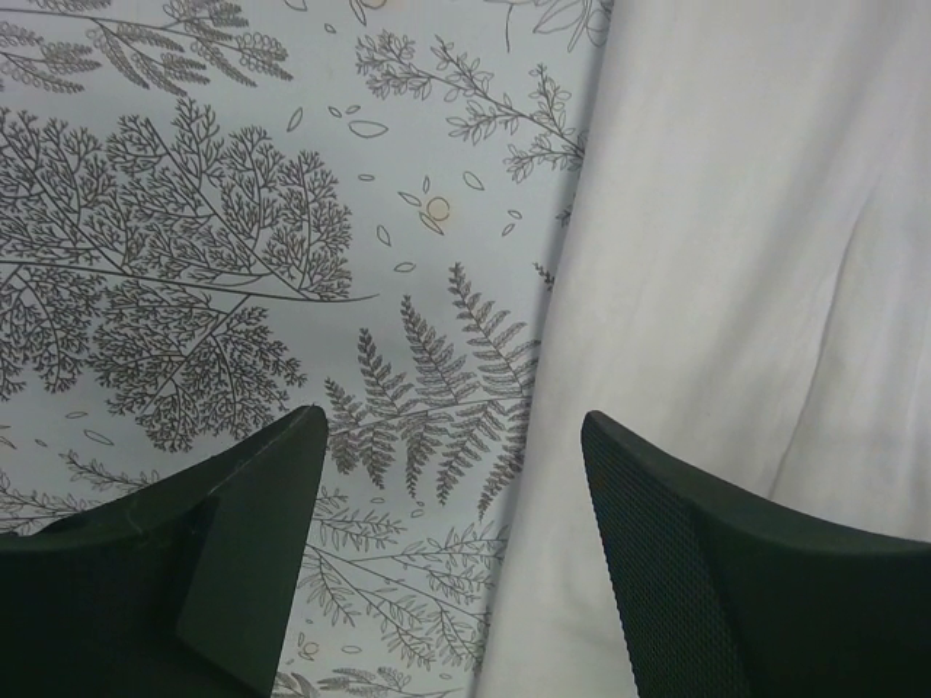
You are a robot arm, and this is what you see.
Query: What lateral offset separates the cloth at column 738, row 311 from the gripper's fingertips? Reply in plain English.
Result: Close to 11.2 centimetres right.
Query: How much does the wrist need to advance for the fingertips to be even with the cloth at column 738, row 311? Reply in plain English.
Result: Still 7.4 centimetres.
